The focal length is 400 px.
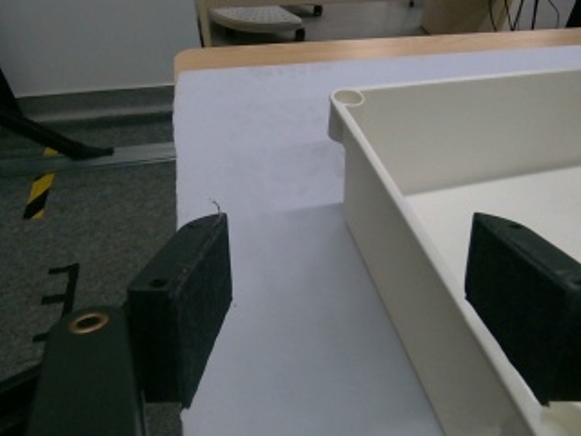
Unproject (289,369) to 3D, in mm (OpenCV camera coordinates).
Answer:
(0, 74, 193)

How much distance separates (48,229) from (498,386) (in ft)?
3.850

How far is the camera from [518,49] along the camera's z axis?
0.458 metres

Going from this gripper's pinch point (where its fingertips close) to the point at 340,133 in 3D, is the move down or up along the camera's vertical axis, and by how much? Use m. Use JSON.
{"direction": "up", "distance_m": 0.055}

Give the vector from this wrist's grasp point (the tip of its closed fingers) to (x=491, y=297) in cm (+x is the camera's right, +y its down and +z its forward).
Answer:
(3.2, 1.1, -2.3)

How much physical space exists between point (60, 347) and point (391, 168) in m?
0.233

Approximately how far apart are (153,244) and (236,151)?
0.787 metres

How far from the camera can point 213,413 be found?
7.08 inches

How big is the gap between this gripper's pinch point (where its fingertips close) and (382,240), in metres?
0.087

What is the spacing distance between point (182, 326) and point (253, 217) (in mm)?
194

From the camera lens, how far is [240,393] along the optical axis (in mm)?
186

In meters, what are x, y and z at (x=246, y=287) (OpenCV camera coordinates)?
(-0.025, 0.040, 0.226)

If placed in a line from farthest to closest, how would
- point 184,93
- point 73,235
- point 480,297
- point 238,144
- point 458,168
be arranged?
point 73,235, point 184,93, point 238,144, point 458,168, point 480,297

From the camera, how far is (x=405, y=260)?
0.557 feet

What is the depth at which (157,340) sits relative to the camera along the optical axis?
0.071 meters

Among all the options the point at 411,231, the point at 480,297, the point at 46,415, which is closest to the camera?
the point at 46,415

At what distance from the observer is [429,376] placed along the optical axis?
0.173m

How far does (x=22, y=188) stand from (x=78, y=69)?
43.5 centimetres

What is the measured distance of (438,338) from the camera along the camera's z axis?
15.6cm

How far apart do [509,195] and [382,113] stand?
124 millimetres

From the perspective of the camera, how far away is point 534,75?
0.244 meters

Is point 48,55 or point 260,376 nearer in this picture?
point 260,376

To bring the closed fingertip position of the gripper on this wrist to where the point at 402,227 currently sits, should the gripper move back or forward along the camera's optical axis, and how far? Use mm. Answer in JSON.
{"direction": "forward", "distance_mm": 51}

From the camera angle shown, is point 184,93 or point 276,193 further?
point 184,93

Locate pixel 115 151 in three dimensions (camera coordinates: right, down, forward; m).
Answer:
(-0.551, -0.210, 1.269)

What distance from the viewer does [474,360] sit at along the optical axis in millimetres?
129

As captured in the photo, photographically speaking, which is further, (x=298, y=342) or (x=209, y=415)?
(x=298, y=342)
